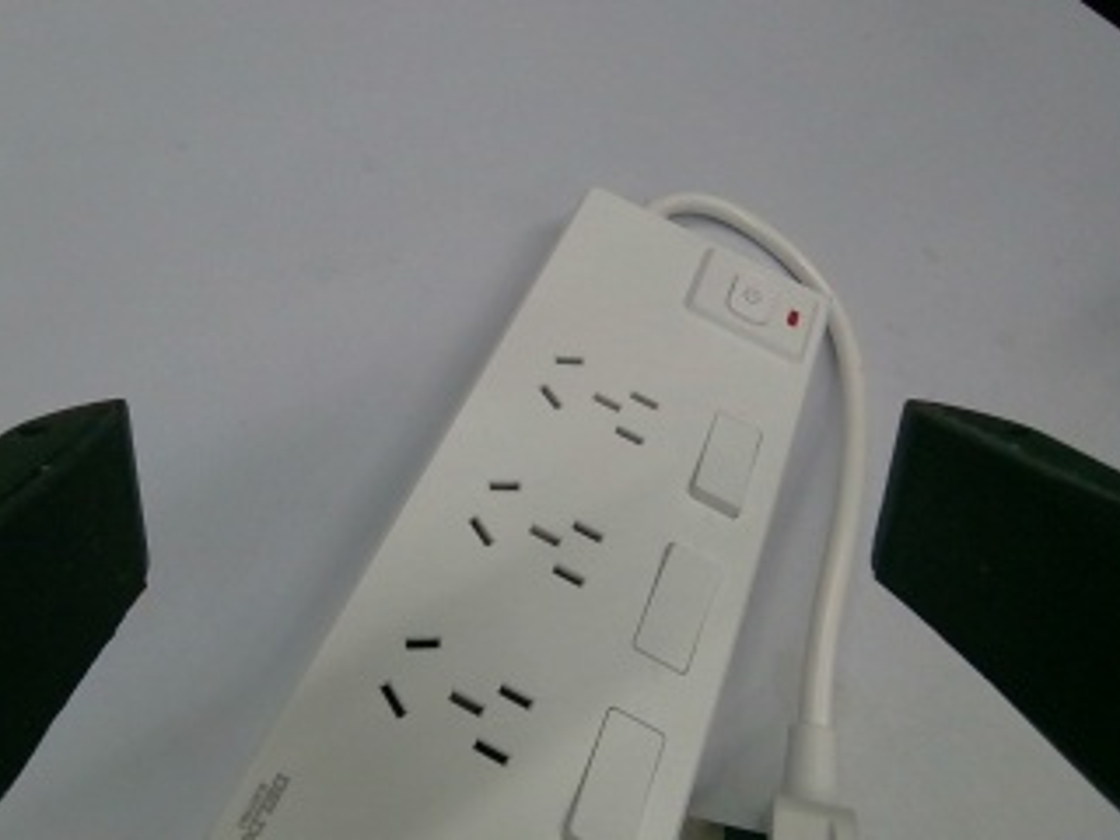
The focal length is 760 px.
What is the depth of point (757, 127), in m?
0.31
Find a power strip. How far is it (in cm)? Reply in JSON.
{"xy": [498, 715], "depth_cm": 16.3}
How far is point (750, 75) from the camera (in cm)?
32.6
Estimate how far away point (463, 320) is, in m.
0.24
